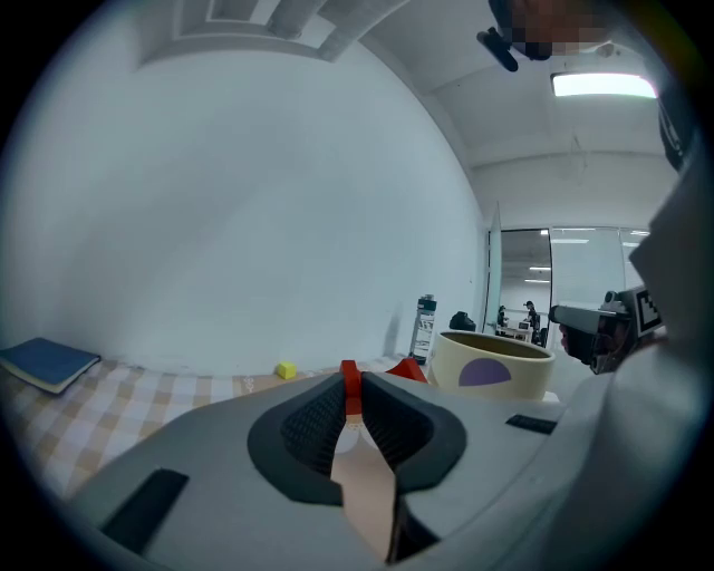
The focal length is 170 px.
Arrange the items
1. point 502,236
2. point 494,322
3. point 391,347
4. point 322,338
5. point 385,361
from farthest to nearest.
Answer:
point 502,236
point 494,322
point 391,347
point 385,361
point 322,338

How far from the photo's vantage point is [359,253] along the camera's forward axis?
1.701 ft

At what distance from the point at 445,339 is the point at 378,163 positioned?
2.123 feet

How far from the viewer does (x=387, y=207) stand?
23.54 inches

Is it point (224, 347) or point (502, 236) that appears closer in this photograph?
point (224, 347)

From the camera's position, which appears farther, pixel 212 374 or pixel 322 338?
pixel 322 338

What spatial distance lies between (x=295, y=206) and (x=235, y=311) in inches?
10.90

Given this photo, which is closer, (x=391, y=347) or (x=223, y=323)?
(x=223, y=323)

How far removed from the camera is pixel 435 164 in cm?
91.1

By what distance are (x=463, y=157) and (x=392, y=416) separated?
10.452ft

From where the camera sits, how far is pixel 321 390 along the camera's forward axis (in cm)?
7.2

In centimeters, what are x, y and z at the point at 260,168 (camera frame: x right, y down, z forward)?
(-22.3, -26.7, 31.1)

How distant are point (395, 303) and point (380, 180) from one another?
1.579 feet

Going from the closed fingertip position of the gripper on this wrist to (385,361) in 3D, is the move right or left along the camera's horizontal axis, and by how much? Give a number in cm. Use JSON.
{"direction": "right", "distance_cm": 9.2}

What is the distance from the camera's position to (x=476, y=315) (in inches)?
72.38

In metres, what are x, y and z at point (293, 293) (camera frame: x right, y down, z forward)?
(-0.152, 0.023, 0.390)

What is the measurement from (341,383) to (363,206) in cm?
52.9

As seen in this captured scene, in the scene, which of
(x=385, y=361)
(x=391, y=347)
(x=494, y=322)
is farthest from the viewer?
(x=494, y=322)

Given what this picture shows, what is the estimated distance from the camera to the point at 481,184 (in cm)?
219.3

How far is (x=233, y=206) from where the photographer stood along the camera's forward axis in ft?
0.94

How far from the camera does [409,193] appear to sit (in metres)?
0.70

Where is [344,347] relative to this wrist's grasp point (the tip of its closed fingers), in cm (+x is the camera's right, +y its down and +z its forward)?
(-4.8, 14.0, 38.7)

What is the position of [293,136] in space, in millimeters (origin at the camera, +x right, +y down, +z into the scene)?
(-169, -397, 347)

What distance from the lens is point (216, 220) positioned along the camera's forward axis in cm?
26.9

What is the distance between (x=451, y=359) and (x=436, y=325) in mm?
886

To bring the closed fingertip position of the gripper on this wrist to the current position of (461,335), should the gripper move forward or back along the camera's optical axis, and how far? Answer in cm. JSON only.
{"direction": "forward", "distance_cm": 16.0}

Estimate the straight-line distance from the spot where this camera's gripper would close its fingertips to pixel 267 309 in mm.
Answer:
319
